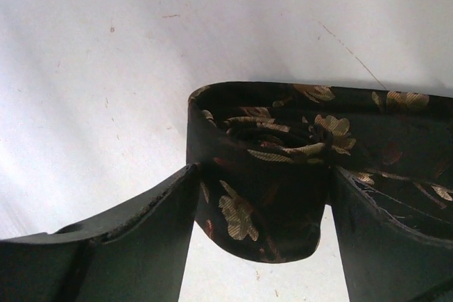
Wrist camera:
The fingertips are 4.6 centimeters off the table.
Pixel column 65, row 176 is 0.0 centimeters above the table.
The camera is 17.4 centimeters above the table.
